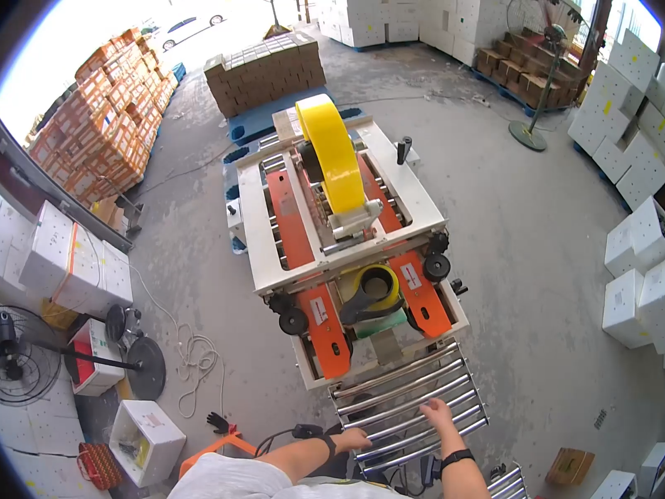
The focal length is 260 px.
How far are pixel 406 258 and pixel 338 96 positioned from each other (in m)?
2.13

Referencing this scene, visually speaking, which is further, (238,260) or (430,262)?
(238,260)

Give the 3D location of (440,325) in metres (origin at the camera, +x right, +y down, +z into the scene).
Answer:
(0.288, 0.201, 0.616)

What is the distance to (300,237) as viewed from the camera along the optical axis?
2.657 ft

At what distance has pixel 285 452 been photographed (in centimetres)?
31.1

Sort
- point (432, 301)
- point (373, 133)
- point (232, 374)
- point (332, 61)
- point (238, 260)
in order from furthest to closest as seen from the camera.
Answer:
point (332, 61), point (238, 260), point (232, 374), point (373, 133), point (432, 301)

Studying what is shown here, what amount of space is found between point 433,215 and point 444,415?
0.51 meters

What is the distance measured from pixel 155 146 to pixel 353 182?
121.56 inches

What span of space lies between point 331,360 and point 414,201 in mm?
486

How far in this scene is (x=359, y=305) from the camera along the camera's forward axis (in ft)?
1.85

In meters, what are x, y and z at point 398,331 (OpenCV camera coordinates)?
(0.335, 0.417, 1.227)

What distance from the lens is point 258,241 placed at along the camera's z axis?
0.68 m

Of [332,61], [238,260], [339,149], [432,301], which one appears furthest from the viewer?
[332,61]

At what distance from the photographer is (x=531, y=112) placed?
1.82m

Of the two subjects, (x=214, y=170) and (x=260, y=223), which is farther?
(x=214, y=170)

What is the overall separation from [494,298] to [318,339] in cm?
104.9

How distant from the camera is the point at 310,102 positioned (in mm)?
325

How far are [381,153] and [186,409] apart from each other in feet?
5.53

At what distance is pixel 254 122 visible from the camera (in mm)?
2020

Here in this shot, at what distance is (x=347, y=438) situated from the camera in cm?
44.7

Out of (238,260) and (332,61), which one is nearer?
(238,260)

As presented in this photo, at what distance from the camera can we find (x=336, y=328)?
662 millimetres

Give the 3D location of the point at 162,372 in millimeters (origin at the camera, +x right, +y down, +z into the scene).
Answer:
(-1129, 774, 1254)
